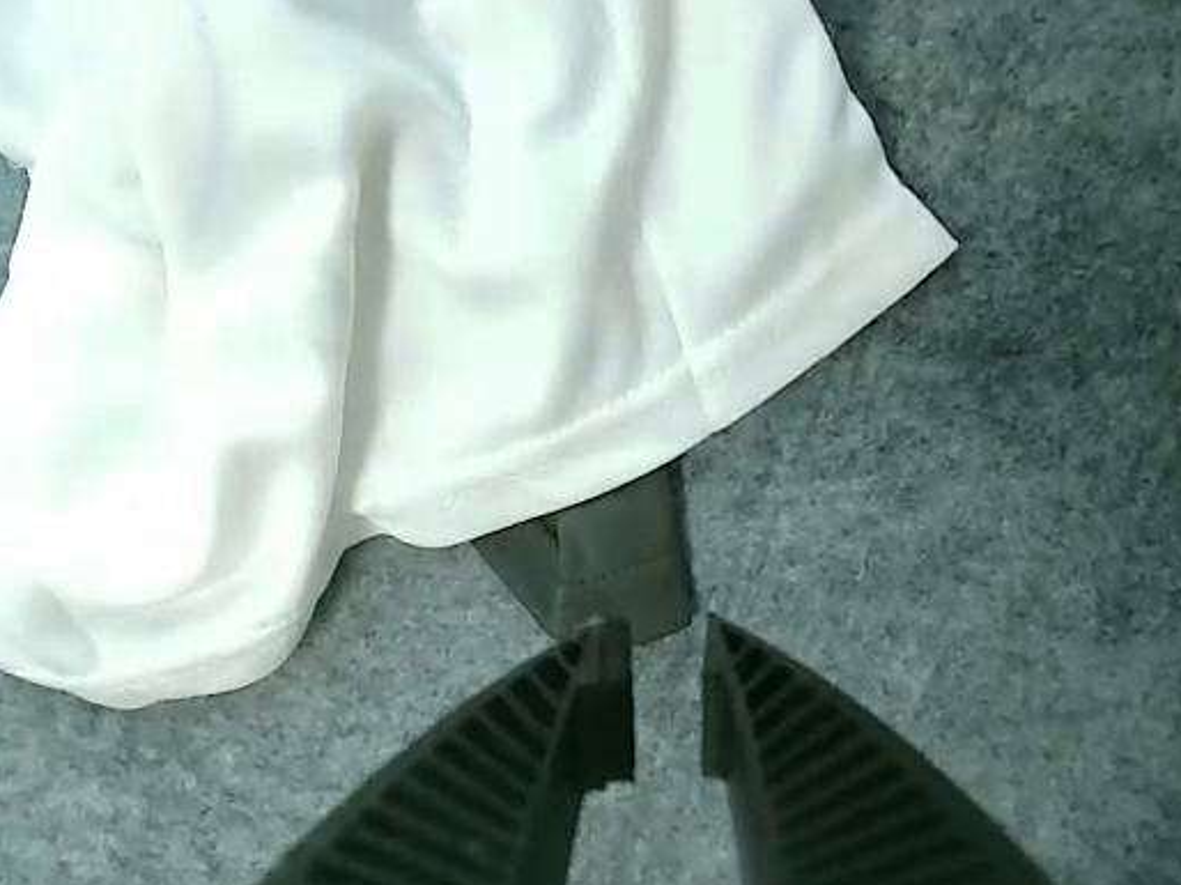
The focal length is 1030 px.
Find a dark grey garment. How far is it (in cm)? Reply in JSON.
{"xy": [605, 559], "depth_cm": 22.9}
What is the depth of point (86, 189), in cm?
19.4
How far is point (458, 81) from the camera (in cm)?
18.9
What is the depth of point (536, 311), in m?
0.202
